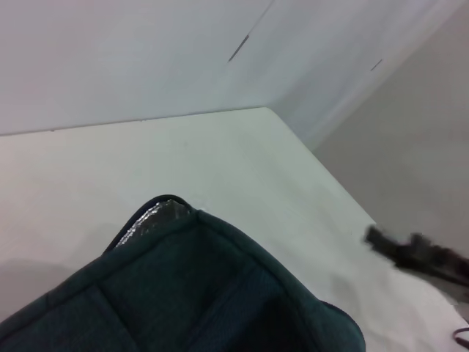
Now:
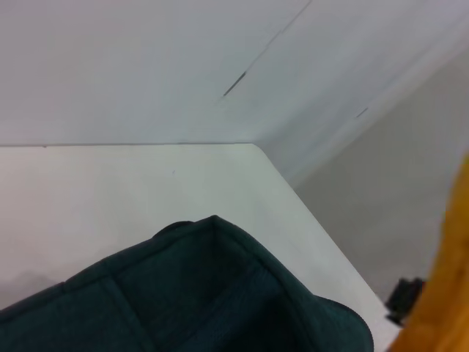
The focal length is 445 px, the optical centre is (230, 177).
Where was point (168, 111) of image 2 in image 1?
[172, 83]
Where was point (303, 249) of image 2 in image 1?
[323, 210]
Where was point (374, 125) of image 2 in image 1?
[393, 74]
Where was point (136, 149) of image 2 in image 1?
[145, 125]
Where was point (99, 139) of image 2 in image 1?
[106, 118]
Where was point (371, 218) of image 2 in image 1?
[395, 171]
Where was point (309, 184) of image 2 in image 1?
[329, 142]
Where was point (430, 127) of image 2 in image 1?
[451, 72]
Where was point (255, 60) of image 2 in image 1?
[257, 21]
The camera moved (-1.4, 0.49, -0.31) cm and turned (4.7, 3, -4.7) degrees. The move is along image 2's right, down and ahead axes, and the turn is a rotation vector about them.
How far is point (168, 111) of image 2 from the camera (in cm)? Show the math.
Same point in image 1: (172, 83)
Lens distortion: small
With the camera's turn undone = (172, 83) rotated by (-4.7, -3, 4.7) degrees = (156, 115)
Parallax in x = 156 - 168 = -12 px
Pixels from centre = 156 - 230 = -74 px
Depth = (focal length * move right - pixels from centre * move ahead) / parallax = (445 * (-1.4) - (-74) * (-0.31)) / (-12) = (-623 - 22.94) / (-12) = -645.94 / (-12) = 53.8 cm
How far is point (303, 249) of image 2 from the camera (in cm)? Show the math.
Same point in image 1: (323, 210)
Lens distortion: small
With the camera's turn undone = (323, 210) rotated by (-4.7, -3, 4.7) degrees = (295, 253)
Parallax in x = 295 - 303 = -8 px, too small to triangulate
Depth ~ 73.1 cm
